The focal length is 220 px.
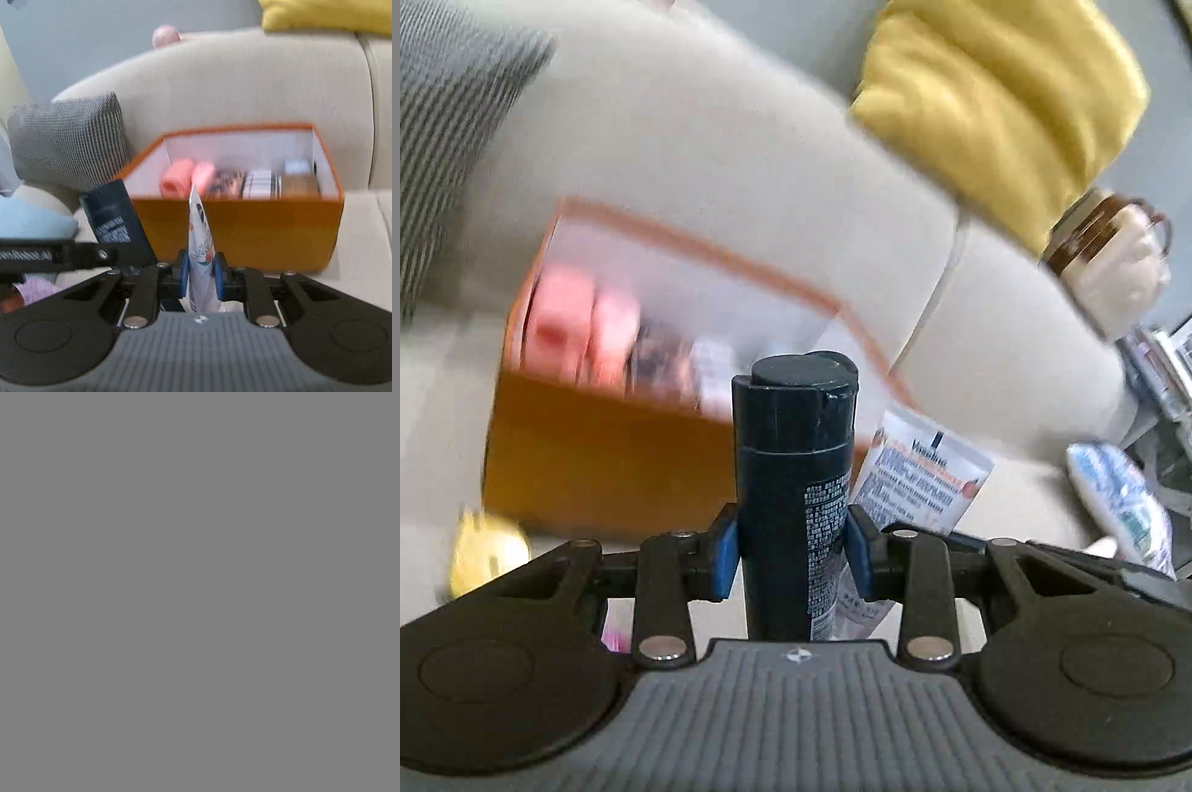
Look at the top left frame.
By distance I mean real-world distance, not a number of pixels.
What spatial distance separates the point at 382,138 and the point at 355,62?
0.466 feet

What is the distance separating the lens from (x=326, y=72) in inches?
11.35

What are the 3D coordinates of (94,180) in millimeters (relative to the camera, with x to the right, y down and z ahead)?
(-217, -35, 447)

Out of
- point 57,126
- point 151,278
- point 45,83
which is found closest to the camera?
point 151,278

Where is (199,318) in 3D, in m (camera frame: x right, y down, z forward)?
(0.001, 0.036, 0.058)

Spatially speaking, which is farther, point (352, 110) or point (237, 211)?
point (352, 110)

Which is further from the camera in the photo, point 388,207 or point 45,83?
point 45,83

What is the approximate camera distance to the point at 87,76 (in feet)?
1.961

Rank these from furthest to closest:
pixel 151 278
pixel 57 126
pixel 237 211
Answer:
pixel 57 126 > pixel 237 211 > pixel 151 278

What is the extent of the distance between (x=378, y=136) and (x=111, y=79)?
1.838 ft

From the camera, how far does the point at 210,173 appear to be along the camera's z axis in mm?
427

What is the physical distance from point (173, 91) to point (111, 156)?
7.16 inches

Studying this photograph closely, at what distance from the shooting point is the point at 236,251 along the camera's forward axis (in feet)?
0.888

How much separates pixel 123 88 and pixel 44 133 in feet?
0.688

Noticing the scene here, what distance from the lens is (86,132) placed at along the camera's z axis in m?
0.381

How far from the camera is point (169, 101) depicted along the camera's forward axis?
408 millimetres

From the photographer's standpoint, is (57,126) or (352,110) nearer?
(352,110)

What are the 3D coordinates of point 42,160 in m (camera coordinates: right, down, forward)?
(-0.370, -0.089, 0.447)

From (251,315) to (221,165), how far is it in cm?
37.9

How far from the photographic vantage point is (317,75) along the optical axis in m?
0.296

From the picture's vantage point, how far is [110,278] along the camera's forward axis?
80mm

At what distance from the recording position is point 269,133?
365 mm
